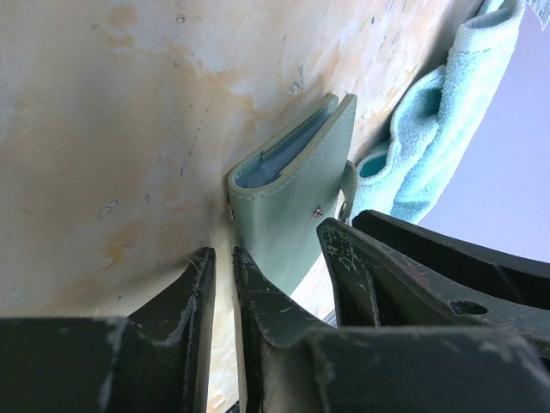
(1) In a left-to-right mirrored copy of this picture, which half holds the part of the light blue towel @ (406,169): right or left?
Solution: left
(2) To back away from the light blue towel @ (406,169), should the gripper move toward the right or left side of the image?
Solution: left
